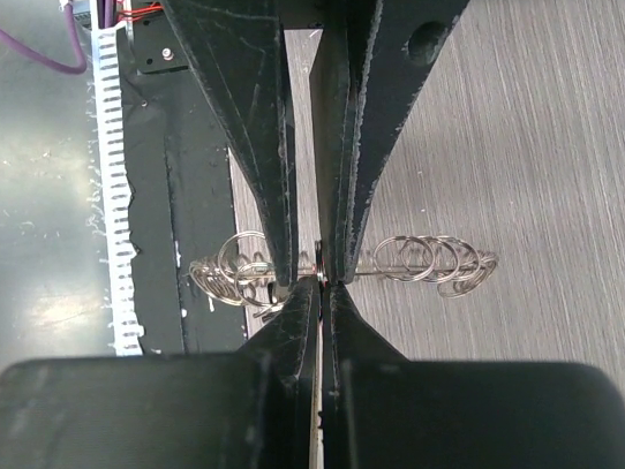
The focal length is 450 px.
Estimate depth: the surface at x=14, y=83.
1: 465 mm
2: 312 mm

1

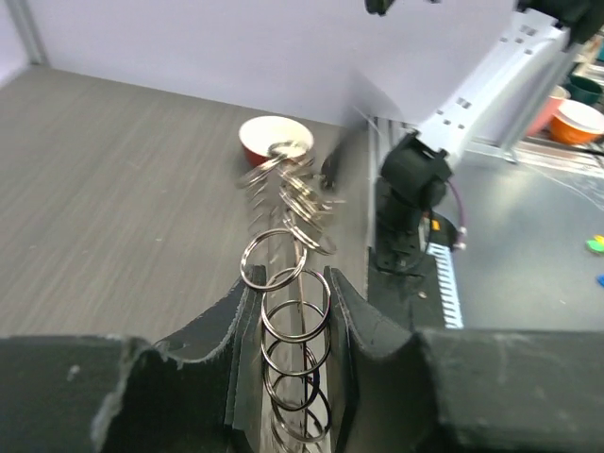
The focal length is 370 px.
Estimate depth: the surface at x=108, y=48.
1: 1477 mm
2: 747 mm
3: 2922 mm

2

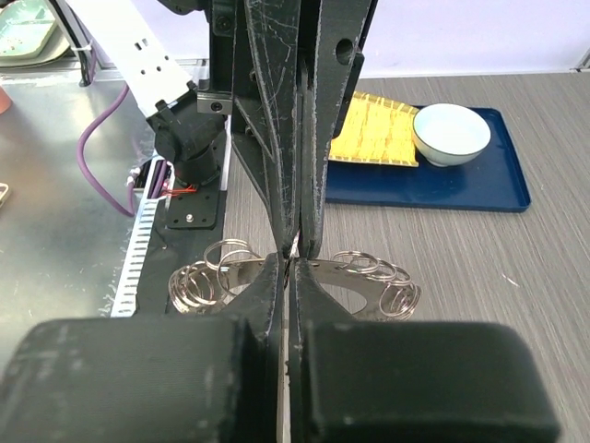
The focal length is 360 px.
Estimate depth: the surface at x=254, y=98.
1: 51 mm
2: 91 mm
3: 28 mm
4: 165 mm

4

